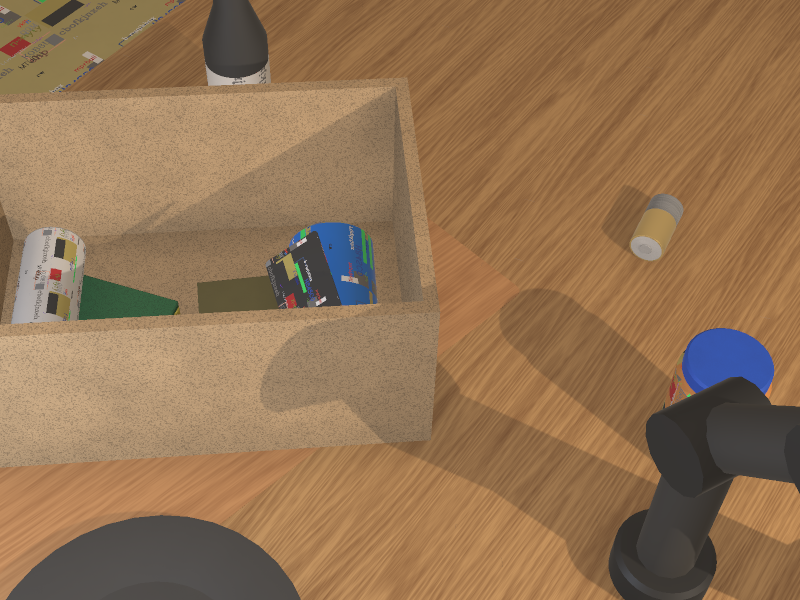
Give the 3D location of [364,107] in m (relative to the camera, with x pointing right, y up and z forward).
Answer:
(-0.031, 0.167, 1.035)

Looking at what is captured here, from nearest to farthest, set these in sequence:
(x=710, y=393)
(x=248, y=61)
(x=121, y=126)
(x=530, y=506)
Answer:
(x=710, y=393) < (x=530, y=506) < (x=121, y=126) < (x=248, y=61)

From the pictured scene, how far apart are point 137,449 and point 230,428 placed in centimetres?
8.0

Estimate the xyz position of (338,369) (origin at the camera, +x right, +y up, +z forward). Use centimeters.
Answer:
(-4.7, -5.3, 90.6)

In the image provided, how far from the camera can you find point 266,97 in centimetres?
101.6

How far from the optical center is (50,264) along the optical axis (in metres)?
1.005

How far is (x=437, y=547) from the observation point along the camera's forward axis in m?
0.932

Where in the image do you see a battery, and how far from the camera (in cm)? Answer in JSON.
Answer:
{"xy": [656, 227], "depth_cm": 110.9}

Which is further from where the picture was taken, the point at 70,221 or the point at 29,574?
the point at 70,221

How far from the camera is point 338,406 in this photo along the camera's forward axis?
37.18 inches

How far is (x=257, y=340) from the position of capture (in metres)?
0.870

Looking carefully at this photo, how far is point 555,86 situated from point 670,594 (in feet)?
1.987

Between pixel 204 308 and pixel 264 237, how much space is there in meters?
0.134

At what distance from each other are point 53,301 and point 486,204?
1.396 ft

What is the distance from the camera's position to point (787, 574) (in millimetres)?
923

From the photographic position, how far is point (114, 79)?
4.186 feet

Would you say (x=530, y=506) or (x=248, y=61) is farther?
(x=248, y=61)

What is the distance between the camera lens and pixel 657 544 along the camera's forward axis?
0.855m
